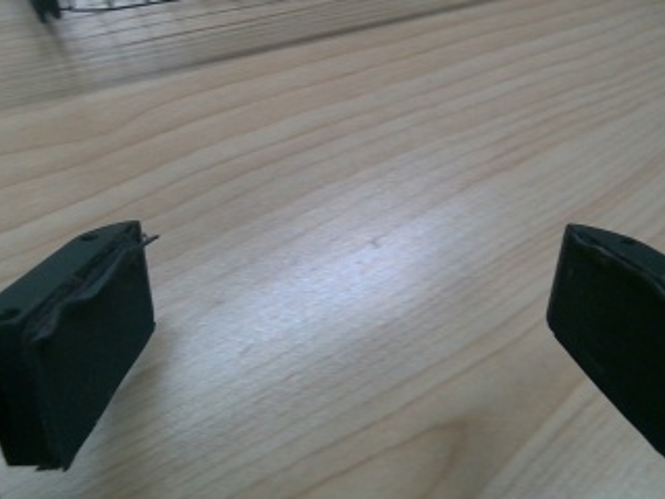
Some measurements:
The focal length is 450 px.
Looking through the camera, pixel (x=663, y=269) is about 74mm away.
The camera sees pixel (x=273, y=165) at a depth of 144mm.
Of pixel (x=639, y=350) and pixel (x=109, y=427), the one with the larger depth is pixel (x=109, y=427).
Pixel (x=196, y=138) sits 143mm from the camera.
